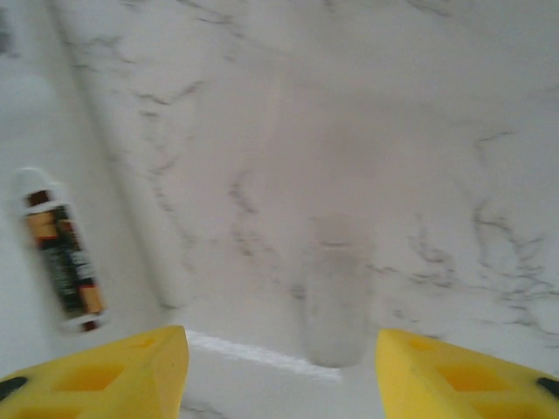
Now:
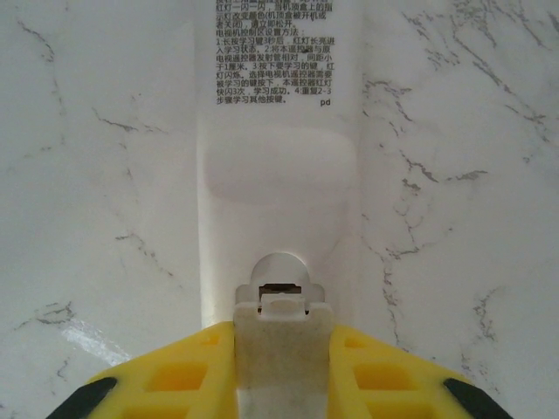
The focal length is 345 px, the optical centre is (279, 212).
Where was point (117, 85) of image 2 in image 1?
out of view
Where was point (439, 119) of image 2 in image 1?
[150, 52]
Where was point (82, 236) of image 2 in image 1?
out of view
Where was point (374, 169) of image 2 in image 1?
[117, 112]
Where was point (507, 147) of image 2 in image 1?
[211, 54]
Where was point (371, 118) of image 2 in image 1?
[100, 72]
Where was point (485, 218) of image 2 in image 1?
[214, 119]
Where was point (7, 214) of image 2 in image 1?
out of view
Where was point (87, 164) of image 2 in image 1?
out of view
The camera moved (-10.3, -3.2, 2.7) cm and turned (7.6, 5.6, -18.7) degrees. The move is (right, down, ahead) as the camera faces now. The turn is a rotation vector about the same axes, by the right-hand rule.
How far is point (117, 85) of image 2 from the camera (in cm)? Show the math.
Same point in image 1: out of view, so can't triangulate
Depth by eye ≈ 12.1 cm
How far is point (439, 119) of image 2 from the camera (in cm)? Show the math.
Same point in image 1: (150, 52)
Lens distortion: small
Without the rotation = (150, 52) rotated by (-7.6, -5.6, 18.7) degrees = (170, 63)
Parallax in x = 170 - 439 = -269 px
Pixels from centre = 170 - 279 = -109 px
Depth = (focal length × move right - pixels from centre × move ahead) / parallax = (345 × (-10.3) - (-109) × 2.7) / (-269) = (-3553.5 - (-294.3)) / (-269) = -3259.2 / (-269) = 12.1 cm
